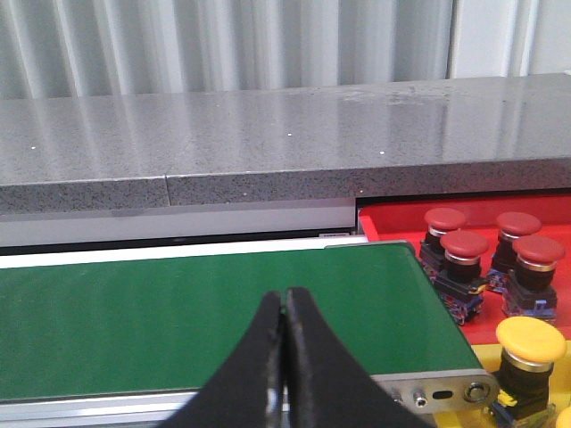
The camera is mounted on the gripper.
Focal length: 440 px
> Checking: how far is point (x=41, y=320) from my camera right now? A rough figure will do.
31 centimeters
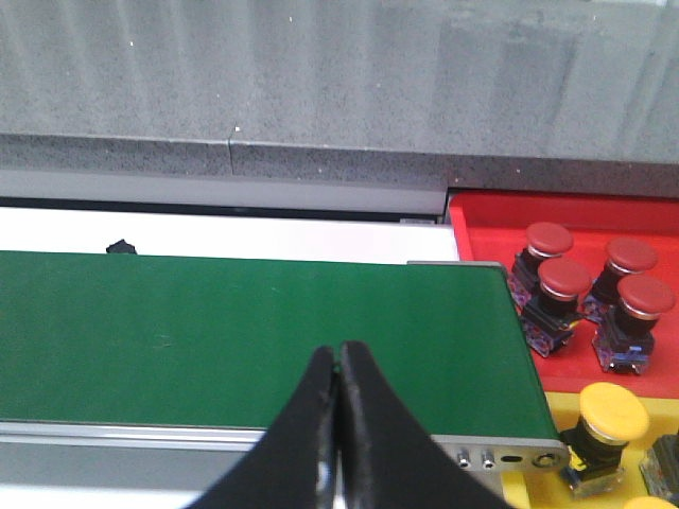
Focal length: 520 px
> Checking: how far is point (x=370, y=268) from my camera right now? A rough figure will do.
40 centimeters
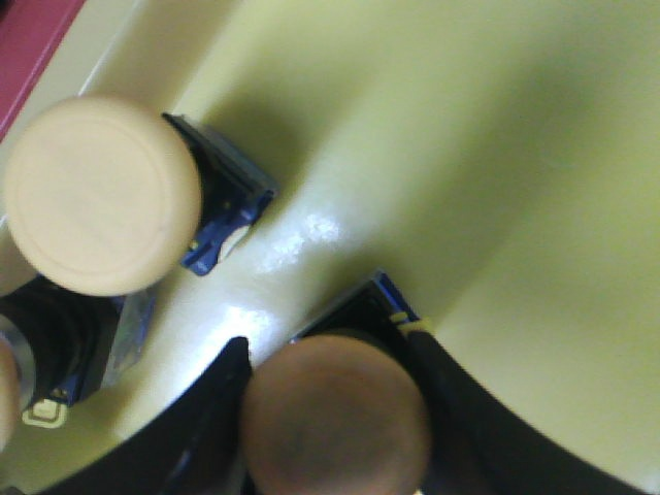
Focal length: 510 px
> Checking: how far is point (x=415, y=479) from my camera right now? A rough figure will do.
9 centimeters
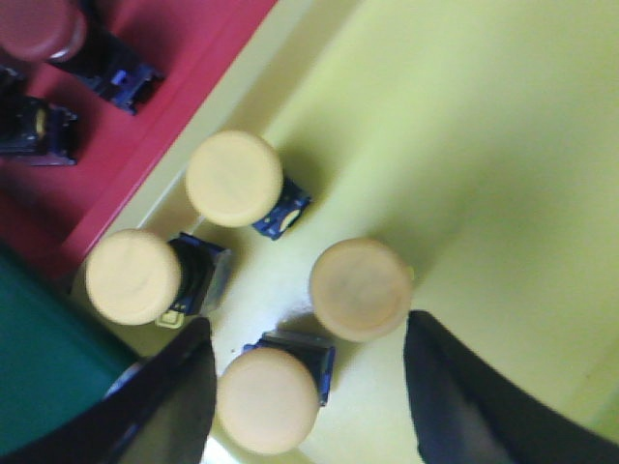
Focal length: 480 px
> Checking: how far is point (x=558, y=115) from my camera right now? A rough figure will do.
23 centimeters
